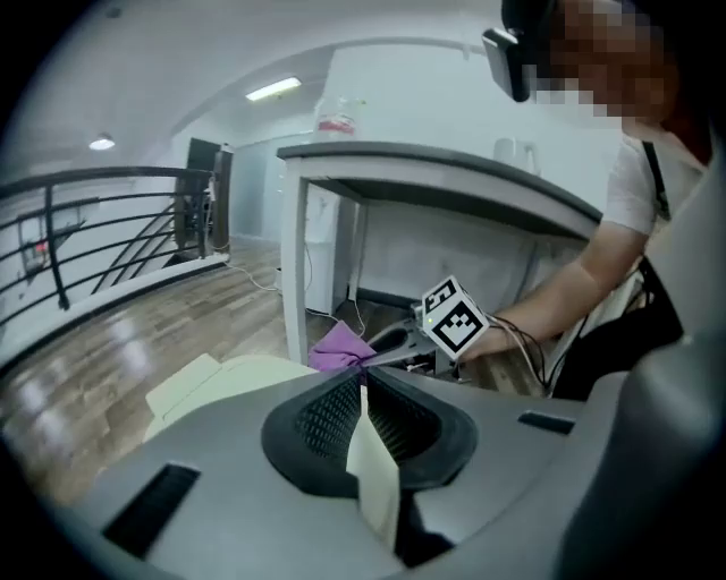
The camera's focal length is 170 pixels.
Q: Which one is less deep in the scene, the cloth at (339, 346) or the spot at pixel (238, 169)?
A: It looks like the cloth at (339, 346) is nearer.
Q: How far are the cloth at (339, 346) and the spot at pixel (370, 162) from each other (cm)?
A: approx 37.2 centimetres
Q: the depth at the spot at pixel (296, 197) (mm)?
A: Roughly 391 millimetres from the viewpoint.
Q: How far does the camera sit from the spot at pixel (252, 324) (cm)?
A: That's 83.6 centimetres.
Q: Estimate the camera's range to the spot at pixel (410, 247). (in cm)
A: Around 108.7 centimetres.
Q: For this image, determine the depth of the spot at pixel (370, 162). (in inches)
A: Looks like 12.8 inches.
